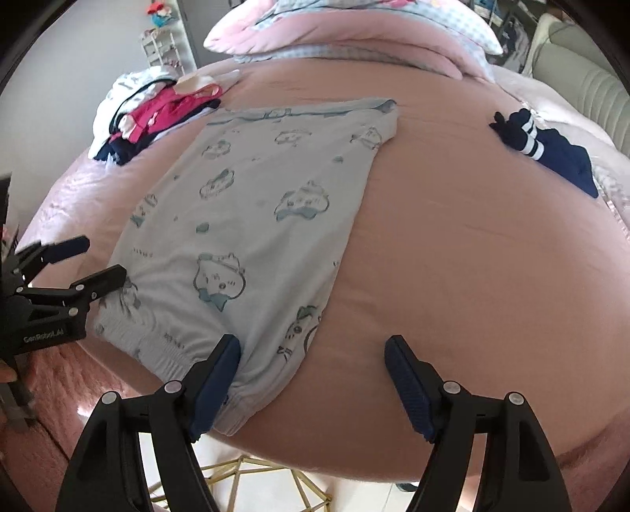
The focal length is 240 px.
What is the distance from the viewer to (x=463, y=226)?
165mm

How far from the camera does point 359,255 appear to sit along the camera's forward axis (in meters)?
0.159

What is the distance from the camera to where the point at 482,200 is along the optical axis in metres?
0.179

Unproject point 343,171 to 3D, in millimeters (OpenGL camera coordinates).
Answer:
(24, 87, -195)

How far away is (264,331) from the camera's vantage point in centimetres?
12.4

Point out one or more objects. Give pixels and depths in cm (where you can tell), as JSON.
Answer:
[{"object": "dark folded clothes", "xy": [552, 145]}, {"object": "pink bed", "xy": [453, 256], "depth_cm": 15.2}, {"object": "pale printed garment", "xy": [251, 204], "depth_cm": 18.1}]

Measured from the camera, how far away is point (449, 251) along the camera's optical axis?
15.4cm

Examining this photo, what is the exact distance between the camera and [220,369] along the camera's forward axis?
0.299 ft

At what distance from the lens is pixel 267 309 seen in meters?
0.129

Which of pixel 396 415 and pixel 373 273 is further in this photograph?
pixel 373 273

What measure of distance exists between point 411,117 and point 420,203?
19.0cm

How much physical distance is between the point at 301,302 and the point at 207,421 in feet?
0.268

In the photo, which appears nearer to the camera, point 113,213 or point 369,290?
point 369,290

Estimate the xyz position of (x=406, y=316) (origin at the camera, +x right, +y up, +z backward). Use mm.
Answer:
(53, -26, -134)

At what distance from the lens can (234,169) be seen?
0.697 ft

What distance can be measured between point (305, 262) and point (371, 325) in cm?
5.4

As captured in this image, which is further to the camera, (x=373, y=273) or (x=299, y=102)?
(x=299, y=102)

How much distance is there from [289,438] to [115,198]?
0.365 metres
